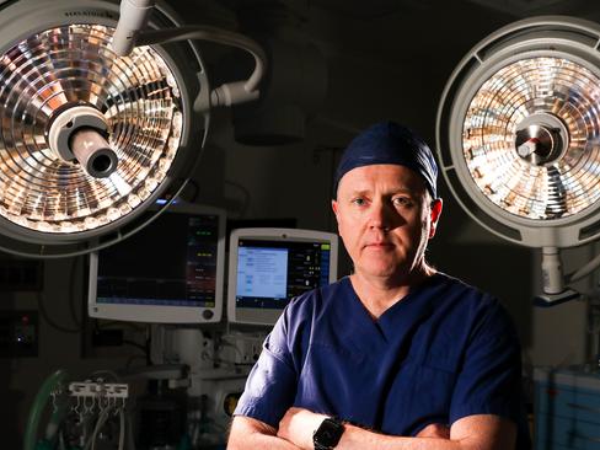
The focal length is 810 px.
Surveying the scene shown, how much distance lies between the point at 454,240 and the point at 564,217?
338 cm

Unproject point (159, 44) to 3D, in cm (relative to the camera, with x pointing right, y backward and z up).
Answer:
(-22, -124, 28)

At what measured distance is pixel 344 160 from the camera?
1.51m

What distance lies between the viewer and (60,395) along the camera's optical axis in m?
2.47

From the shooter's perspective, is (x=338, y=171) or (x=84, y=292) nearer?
(x=338, y=171)

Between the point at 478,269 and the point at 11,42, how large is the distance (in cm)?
398

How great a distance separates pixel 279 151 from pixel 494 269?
1.49 m

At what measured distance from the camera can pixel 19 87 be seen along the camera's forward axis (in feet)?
4.05

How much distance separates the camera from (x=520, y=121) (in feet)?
5.34

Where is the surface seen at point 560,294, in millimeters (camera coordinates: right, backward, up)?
(538, -1679, -144)

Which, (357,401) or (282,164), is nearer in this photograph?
(357,401)

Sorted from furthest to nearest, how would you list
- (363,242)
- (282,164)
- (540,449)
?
(282,164), (540,449), (363,242)

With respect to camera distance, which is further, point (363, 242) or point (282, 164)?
point (282, 164)

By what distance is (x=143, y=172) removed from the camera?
135 centimetres

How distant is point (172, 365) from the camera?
2820 mm

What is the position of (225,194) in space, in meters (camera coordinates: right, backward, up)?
(-0.37, -4.07, 0.15)

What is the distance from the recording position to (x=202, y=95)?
4.36ft

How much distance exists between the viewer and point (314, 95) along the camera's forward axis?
2.21 m

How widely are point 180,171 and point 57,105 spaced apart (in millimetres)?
226

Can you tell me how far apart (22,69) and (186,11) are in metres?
2.64

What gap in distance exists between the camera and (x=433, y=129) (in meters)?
4.91

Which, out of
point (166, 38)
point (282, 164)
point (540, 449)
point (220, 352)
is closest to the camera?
point (166, 38)

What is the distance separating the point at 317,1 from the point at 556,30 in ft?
7.52
